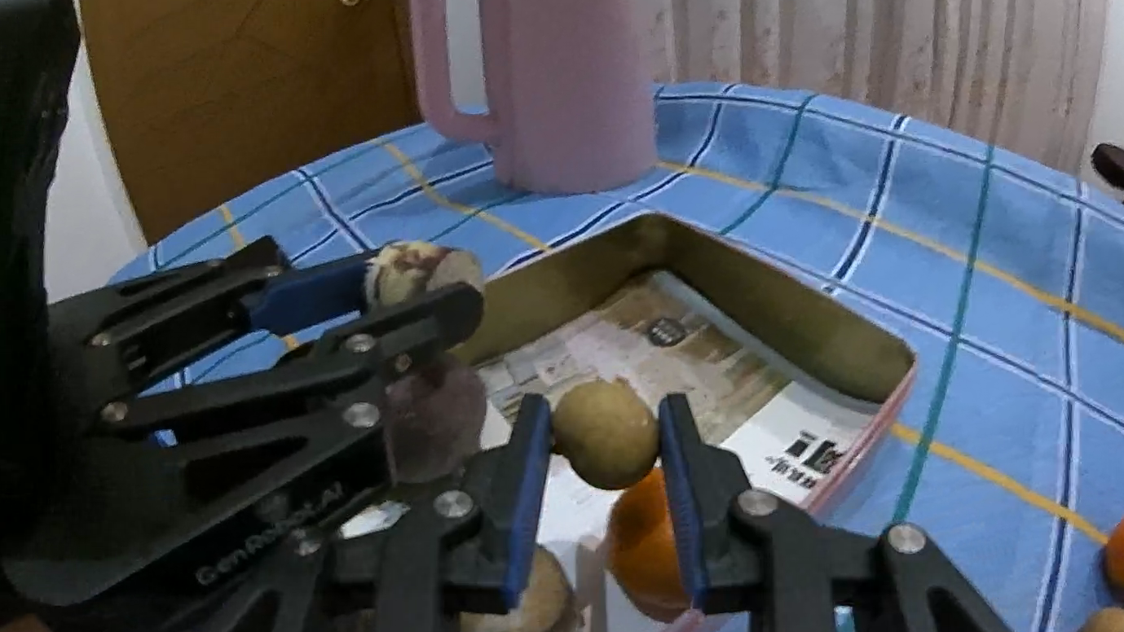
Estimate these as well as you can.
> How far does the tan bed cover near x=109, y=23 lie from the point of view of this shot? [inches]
I can't find the tan bed cover in this picture.
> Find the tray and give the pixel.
x=742, y=297
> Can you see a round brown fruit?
yep
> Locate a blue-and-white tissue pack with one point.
This image doesn't seem to have a blue-and-white tissue pack in it.
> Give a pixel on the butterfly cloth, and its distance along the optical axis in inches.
I don't see a butterfly cloth.
